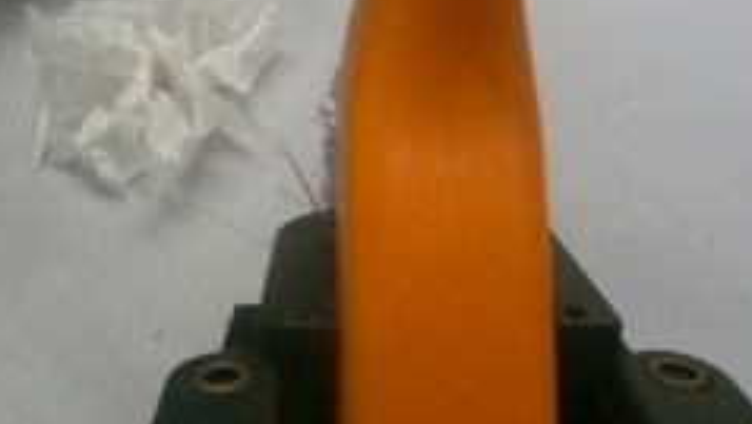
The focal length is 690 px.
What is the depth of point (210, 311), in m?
0.23
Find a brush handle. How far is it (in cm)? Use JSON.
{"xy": [447, 368], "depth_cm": 6.9}
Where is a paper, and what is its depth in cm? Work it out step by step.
Location: (143, 61)
Endpoints: (36, 136), (268, 7)
Apparent size = sqrt((268 - 36)^2 + (136 - 7)^2) = 265 px
Actual size ≈ 11.5 cm
Depth = focal length * actual size / apparent size = 690 * 11.5 / 265 = 29.9 cm
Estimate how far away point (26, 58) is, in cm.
35.5
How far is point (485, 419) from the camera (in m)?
0.07
